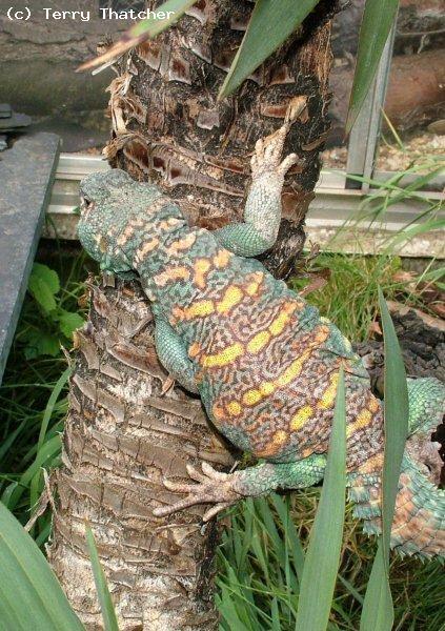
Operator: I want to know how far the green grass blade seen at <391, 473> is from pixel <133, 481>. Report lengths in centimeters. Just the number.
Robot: 22
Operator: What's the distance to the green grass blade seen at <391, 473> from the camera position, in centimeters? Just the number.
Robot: 64
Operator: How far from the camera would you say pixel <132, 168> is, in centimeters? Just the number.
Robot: 80
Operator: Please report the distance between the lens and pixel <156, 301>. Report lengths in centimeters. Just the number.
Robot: 79
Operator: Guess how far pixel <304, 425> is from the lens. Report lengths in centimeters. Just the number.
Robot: 79
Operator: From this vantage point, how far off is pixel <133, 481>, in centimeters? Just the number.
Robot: 82
